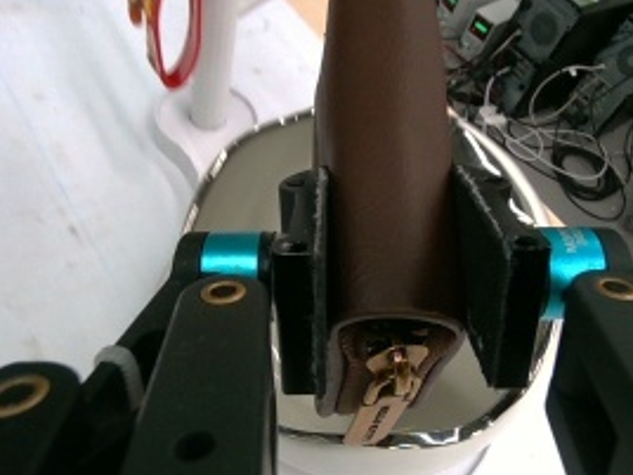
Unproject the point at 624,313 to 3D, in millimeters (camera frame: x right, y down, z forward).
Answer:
(42, 10, 67)

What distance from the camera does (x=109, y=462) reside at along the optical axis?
0.203 ft

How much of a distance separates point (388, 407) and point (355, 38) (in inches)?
3.17

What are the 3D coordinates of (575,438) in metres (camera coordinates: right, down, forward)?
(0.038, 0.030, 0.073)

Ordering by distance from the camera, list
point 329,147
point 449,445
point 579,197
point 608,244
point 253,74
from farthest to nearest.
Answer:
point 579,197 → point 253,74 → point 449,445 → point 329,147 → point 608,244

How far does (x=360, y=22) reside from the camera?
11.8 cm

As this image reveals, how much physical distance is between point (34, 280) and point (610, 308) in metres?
0.233

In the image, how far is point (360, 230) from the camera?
97mm

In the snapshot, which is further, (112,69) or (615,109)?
(615,109)

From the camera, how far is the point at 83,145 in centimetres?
28.2

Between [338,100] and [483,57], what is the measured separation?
62.27 inches

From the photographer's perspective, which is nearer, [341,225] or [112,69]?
[341,225]

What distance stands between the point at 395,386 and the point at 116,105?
26.5 centimetres

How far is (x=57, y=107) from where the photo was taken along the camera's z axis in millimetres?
293

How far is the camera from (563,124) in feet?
4.989

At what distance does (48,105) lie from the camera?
29.2 centimetres

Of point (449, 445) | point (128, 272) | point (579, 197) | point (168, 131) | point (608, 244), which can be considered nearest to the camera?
point (608, 244)

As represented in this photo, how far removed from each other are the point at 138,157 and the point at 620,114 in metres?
1.596

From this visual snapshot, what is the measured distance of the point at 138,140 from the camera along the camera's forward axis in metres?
0.291

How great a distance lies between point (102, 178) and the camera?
0.272 m

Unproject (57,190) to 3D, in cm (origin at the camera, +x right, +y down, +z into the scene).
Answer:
(-12.8, -2.3, 26.2)

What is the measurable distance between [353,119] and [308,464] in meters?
0.101

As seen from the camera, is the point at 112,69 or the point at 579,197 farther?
the point at 579,197
